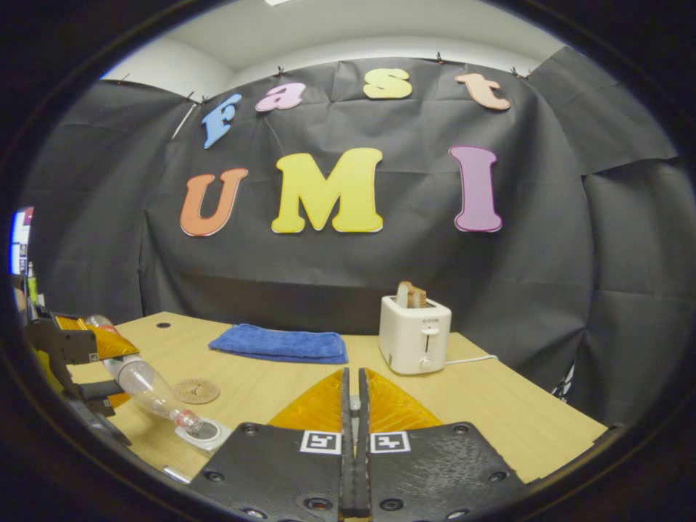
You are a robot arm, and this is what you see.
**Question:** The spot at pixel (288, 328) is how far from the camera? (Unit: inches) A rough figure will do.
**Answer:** Approximately 27 in.

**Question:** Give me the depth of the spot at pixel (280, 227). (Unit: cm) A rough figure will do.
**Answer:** Approximately 69 cm.

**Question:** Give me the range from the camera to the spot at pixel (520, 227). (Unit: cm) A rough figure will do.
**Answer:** Approximately 51 cm.

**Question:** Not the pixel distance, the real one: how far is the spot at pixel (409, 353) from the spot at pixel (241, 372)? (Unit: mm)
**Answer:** Approximately 350 mm.

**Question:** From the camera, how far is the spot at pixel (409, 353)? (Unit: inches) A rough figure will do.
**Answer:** Approximately 16 in.

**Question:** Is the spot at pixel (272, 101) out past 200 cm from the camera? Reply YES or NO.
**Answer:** NO.

